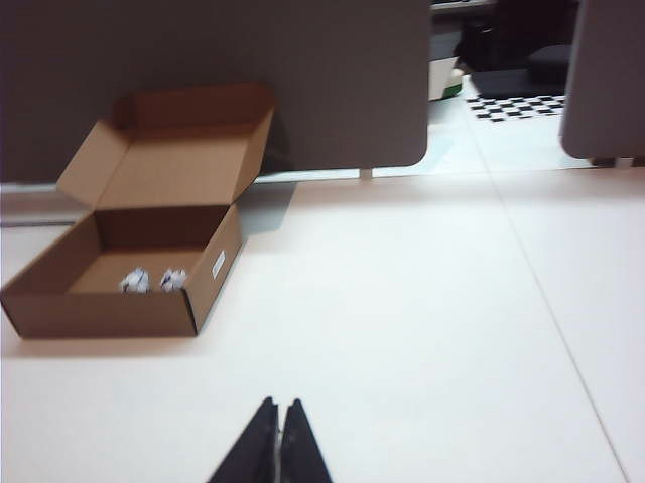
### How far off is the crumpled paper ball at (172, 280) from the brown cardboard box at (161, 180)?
roughly 199 mm

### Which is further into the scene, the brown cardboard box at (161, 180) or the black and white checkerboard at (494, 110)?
the black and white checkerboard

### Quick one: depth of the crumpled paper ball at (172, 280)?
roughly 516 mm

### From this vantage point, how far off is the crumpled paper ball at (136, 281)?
roughly 525 mm

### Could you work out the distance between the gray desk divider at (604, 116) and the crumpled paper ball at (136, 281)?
roughly 685 mm

